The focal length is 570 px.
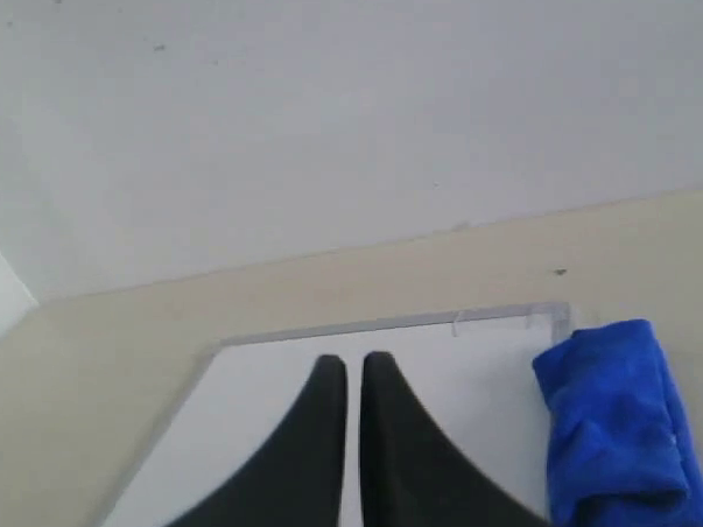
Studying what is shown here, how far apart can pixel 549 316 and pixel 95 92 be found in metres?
0.599

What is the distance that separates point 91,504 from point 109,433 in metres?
0.100

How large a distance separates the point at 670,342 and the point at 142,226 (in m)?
0.687

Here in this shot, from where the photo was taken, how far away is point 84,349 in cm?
84.6

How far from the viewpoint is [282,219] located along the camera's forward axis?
760mm

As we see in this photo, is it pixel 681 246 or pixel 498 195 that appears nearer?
pixel 681 246

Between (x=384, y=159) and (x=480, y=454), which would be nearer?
(x=480, y=454)

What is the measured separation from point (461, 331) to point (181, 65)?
0.437 metres

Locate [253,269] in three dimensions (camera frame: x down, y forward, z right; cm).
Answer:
(0.9, 84.7, -14.4)

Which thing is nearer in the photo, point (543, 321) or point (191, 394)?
point (543, 321)

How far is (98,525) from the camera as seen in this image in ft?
1.709

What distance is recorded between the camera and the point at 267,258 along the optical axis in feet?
2.660

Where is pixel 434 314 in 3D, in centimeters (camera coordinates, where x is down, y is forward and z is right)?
(5.1, 58.6, 8.4)

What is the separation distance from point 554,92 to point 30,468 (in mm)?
674

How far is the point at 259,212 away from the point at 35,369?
1.351 ft

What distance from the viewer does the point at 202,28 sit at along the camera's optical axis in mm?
628

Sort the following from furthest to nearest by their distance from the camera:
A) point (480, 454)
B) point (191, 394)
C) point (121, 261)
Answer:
point (121, 261) > point (191, 394) > point (480, 454)

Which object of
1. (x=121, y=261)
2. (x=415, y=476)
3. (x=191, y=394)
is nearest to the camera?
(x=415, y=476)

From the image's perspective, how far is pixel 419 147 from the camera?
0.643 metres

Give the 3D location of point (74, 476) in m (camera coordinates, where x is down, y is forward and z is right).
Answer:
(0.213, 0.594, -0.278)

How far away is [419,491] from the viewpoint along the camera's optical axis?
2.87 inches

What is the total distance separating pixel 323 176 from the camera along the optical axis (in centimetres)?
70.2

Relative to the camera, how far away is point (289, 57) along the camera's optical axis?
62.0 cm
